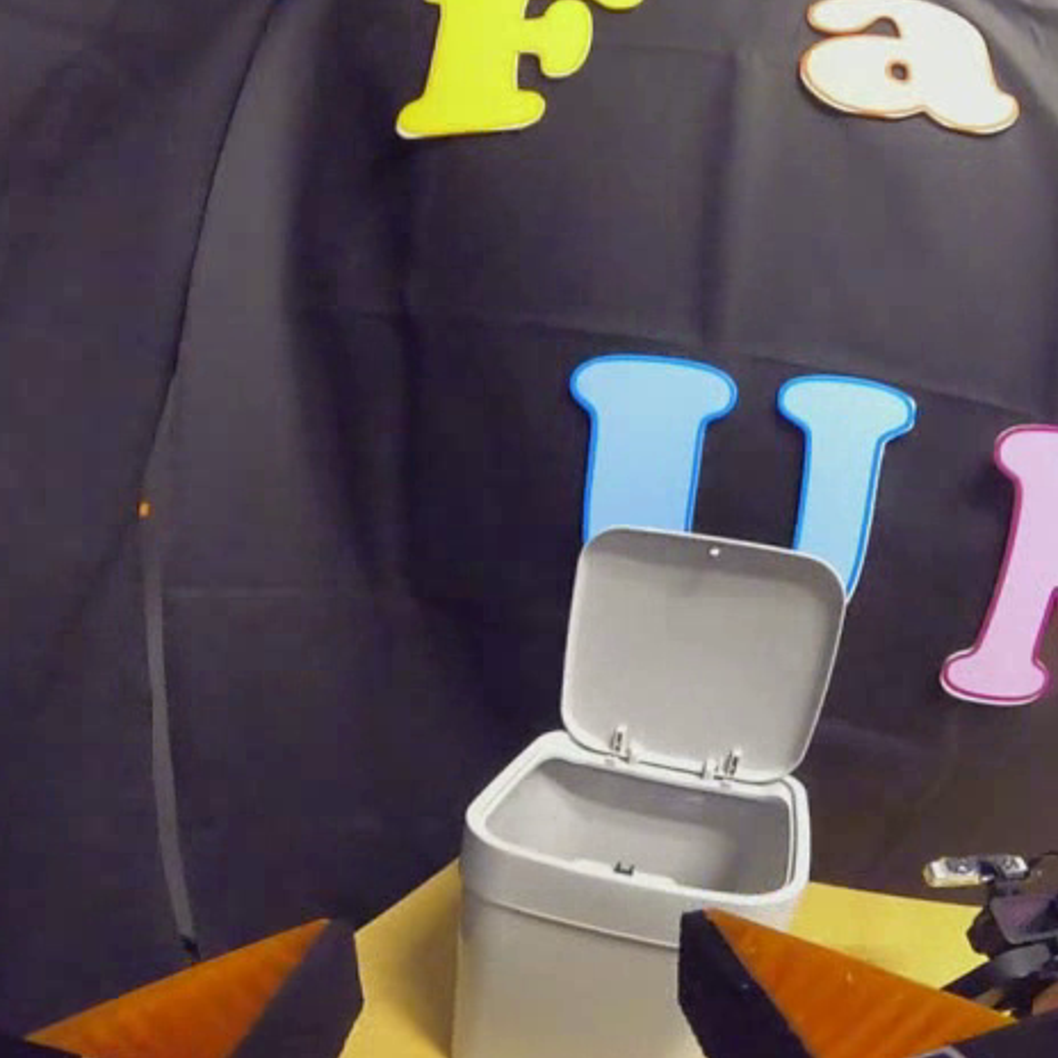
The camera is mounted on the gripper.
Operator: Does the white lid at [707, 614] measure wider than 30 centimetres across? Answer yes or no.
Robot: No.
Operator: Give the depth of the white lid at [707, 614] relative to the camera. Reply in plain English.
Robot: From where the picture was taken, the white lid at [707, 614] is about 50.0 centimetres away.
